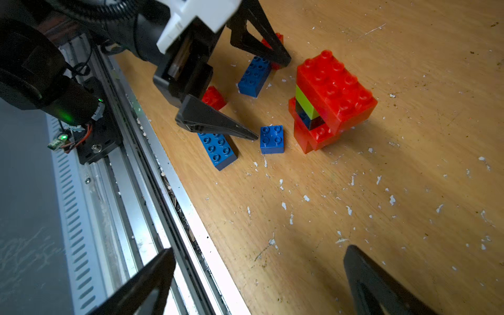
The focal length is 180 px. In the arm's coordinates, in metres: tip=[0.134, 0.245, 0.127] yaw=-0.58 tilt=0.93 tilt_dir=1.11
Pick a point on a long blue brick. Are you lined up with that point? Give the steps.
Long blue brick: at (218, 150)
Where the gripper would land if lowered vertically: (273, 252)
Gap right in the picture ~ -0.070 m
Gap up in the picture ~ 0.119 m
Picture right, in the arm's axes = (cos(yaw), sin(yaw)) = (cos(-0.58), sin(-0.58)) = (0.836, -0.548)
Picture up, in the arm's axes = (-sin(yaw), cos(yaw)) = (0.548, 0.836)
Move = gap right * picture right + gap up * picture up = -0.070 * (0.836, -0.548) + 0.119 * (0.548, 0.836) = (0.007, 0.138) m
Target = tip + move = (0.134, 0.245) + (0.007, 0.138) = (0.141, 0.383) m
Length of the move = sqrt(0.007**2 + 0.138**2) = 0.138 m
Lined up (within 0.02 m)? 0.138 >= 0.02, so no
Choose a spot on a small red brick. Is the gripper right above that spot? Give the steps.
Small red brick: at (214, 97)
Where the gripper would land if lowered vertically: (273, 252)
Gap right in the picture ~ -0.084 m
Gap up in the picture ~ 0.207 m
Picture right, in the arm's axes = (cos(yaw), sin(yaw)) = (cos(-0.58), sin(-0.58)) = (0.836, -0.548)
Picture up, in the arm's axes = (-sin(yaw), cos(yaw)) = (0.548, 0.836)
Move = gap right * picture right + gap up * picture up = -0.084 * (0.836, -0.548) + 0.207 * (0.548, 0.836) = (0.043, 0.219) m
Target = tip + move = (0.134, 0.245) + (0.043, 0.219) = (0.177, 0.464) m
Length of the move = sqrt(0.043**2 + 0.219**2) = 0.223 m
Lined up (within 0.02 m)? 0.223 >= 0.02, so no
